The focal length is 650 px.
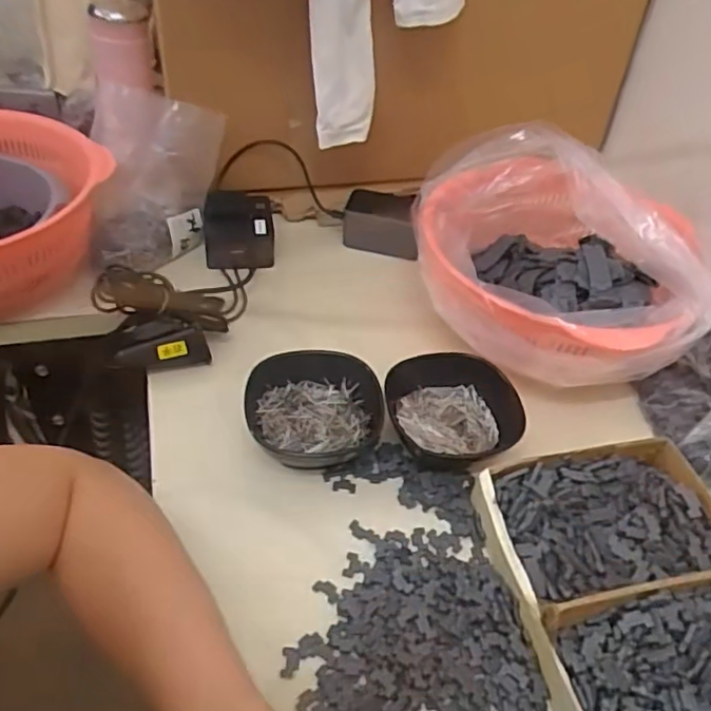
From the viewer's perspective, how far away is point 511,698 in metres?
0.404

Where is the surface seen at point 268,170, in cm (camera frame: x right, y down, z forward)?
(-9.8, -20.8, 73.2)

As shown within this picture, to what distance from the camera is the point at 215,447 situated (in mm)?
530

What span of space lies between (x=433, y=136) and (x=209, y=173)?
24.5 cm

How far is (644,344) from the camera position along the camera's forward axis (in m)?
0.499

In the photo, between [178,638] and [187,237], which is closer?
[178,638]

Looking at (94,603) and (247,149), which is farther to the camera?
(247,149)

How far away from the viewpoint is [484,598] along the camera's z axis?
0.439m

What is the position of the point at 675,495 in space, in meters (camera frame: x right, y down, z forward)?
(0.236, 0.103, 0.481)

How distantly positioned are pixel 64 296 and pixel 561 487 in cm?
46.9

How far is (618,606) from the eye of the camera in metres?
0.405

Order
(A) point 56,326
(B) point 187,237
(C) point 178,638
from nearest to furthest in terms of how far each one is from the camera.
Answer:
(C) point 178,638
(A) point 56,326
(B) point 187,237

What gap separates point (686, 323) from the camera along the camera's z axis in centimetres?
51.5

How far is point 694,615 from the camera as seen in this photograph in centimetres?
40.1

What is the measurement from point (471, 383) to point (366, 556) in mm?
178

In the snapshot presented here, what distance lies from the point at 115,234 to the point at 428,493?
402mm

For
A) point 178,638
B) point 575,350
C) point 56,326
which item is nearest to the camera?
point 178,638

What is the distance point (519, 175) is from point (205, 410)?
376 millimetres

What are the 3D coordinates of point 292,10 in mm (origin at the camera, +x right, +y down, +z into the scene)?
(-55, -304, 574)

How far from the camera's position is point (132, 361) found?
22.11 inches

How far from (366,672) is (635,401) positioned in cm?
35.4

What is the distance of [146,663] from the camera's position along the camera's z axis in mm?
338

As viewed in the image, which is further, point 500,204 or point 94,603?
point 500,204
